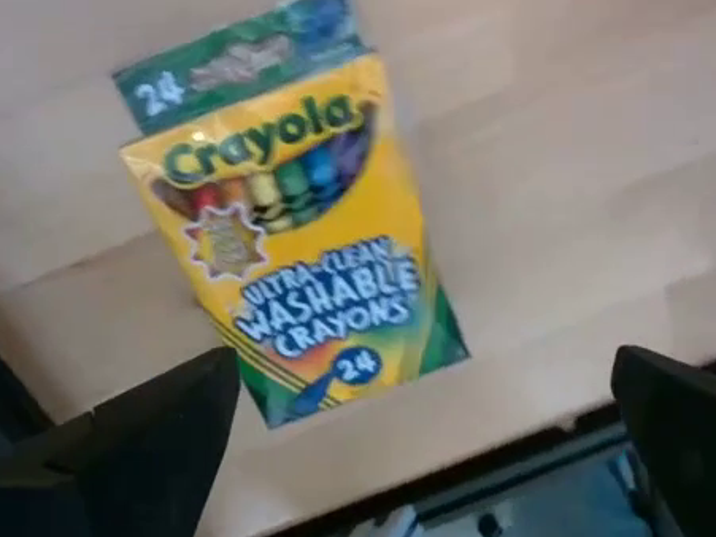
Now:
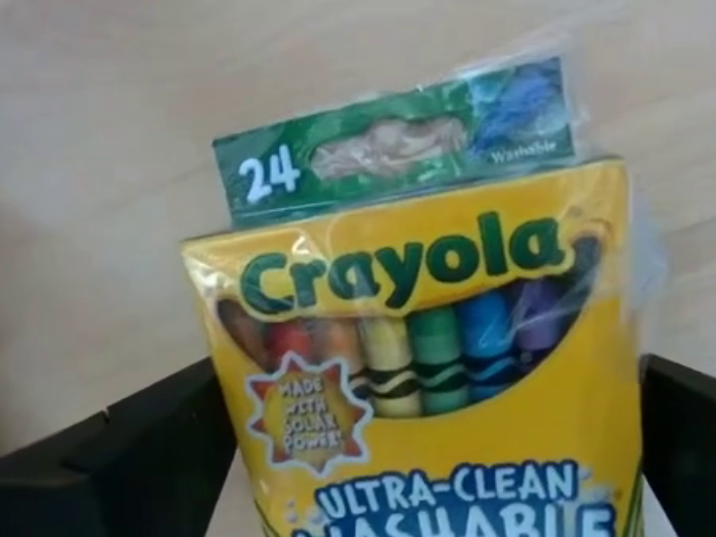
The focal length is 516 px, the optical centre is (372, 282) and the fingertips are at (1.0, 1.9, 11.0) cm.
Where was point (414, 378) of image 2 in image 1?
[285, 206]
